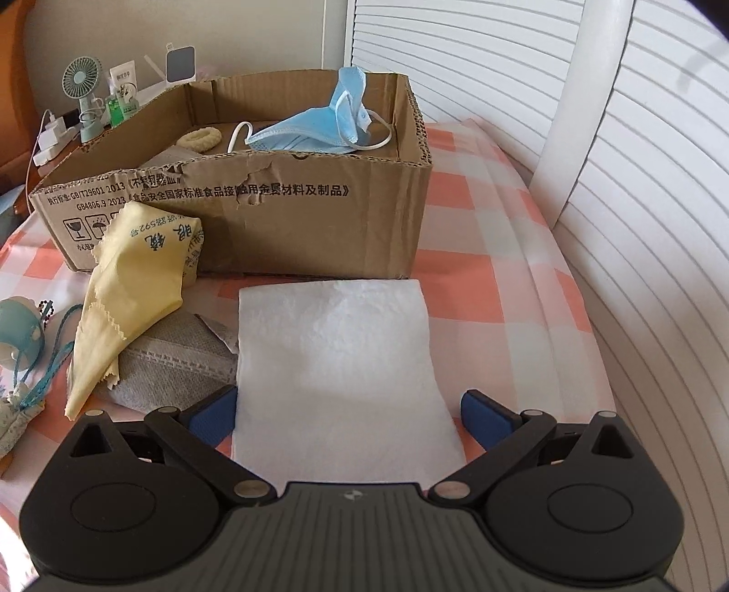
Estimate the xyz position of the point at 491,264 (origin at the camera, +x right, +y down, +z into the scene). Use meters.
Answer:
(0.093, -0.032, 0.214)

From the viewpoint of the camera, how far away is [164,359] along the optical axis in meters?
0.145

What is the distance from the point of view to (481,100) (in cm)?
38.2

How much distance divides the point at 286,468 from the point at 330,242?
0.362ft

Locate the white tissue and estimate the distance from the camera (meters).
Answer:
(336, 364), 0.161 meters

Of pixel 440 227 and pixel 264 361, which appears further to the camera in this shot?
pixel 440 227

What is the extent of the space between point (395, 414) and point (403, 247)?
8.3 cm

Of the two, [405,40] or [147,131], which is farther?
[405,40]

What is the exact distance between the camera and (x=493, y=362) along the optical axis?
0.547ft

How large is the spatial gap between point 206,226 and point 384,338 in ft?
0.363

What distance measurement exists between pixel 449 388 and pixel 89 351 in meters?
0.184

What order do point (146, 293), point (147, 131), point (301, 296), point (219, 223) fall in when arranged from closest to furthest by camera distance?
1. point (146, 293)
2. point (219, 223)
3. point (301, 296)
4. point (147, 131)

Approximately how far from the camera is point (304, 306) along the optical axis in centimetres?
18.0

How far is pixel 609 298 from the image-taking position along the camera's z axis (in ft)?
0.818

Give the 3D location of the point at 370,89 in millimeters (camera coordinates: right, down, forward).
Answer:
(18, -241, 310)

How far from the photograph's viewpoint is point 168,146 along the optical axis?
0.299m

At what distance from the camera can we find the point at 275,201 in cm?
15.3

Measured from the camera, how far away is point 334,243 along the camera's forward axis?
0.173 meters
